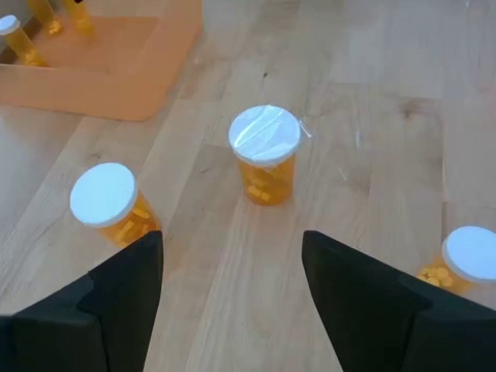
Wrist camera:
The true width of the white cap @ 103,194 is 4.3 centimeters.
The distance from the camera to the white cap @ 103,194 is 21.1 centimeters.
